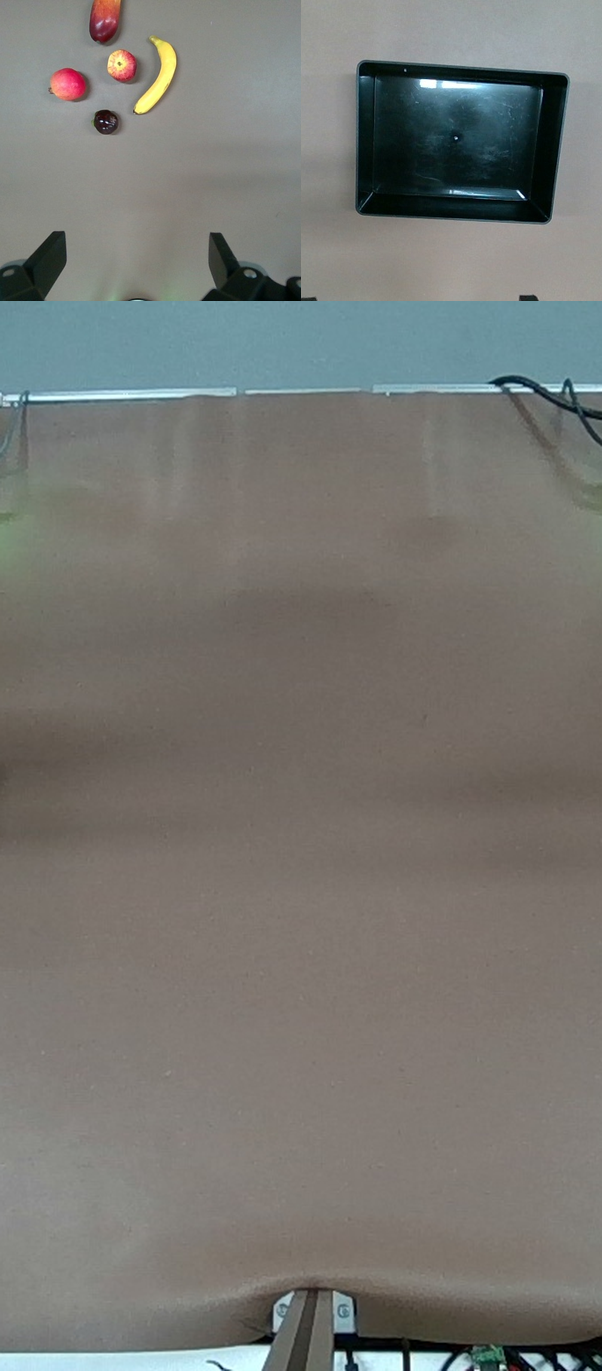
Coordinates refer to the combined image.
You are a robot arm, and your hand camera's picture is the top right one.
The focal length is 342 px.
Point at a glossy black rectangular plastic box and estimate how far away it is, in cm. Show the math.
Location: (548, 150)
Edge pixels: (357, 137), (559, 150)
Apparent span = √((559 − 357)² + (150 − 137)²) = 202 px
Actual span ≈ 33.5 cm
Depth = focal length × actual span ÷ apparent span = 342 × 33.5 ÷ 202 = 56.7 cm
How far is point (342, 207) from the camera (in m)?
0.670
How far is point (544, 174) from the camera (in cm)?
60.7
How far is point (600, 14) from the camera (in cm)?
59.4
